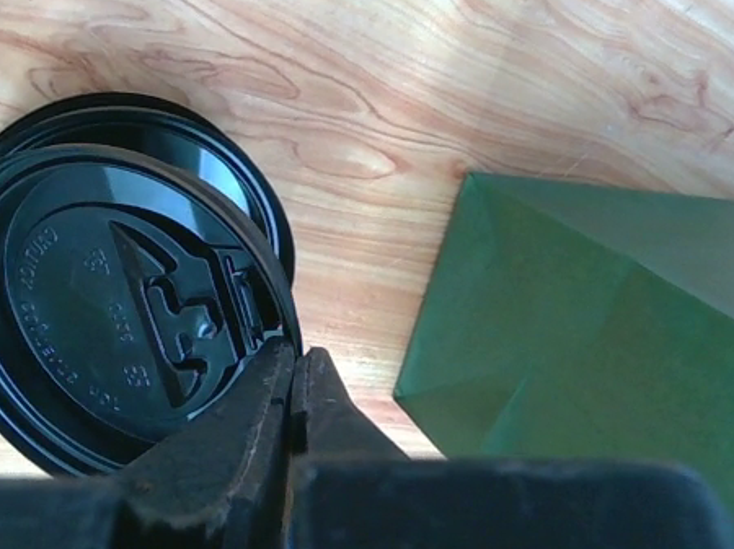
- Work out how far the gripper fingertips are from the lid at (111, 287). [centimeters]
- About 5cm.
